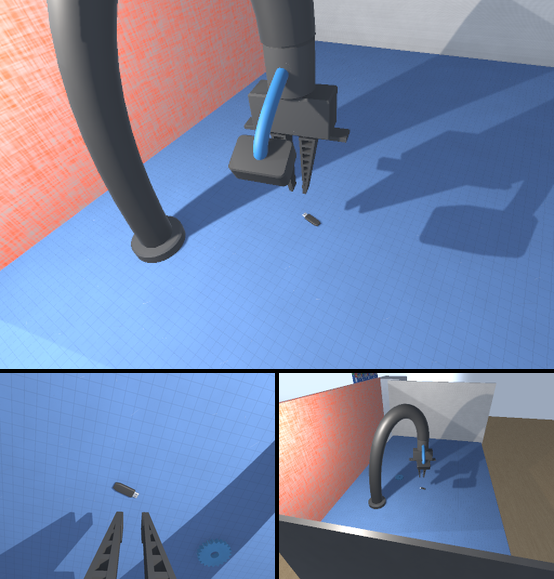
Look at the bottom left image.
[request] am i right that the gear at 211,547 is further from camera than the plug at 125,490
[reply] yes
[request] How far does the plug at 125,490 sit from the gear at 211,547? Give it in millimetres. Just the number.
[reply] 169
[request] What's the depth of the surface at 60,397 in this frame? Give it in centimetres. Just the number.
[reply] 20.1
